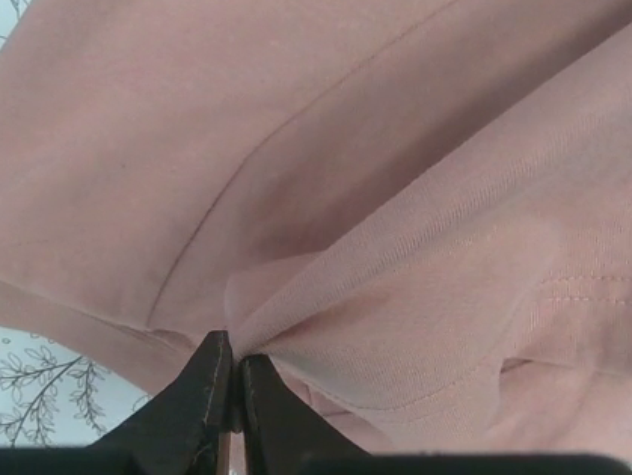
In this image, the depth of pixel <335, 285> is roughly 0.14 m.
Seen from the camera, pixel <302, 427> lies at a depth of 0.09 m.
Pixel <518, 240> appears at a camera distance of 0.17 m.
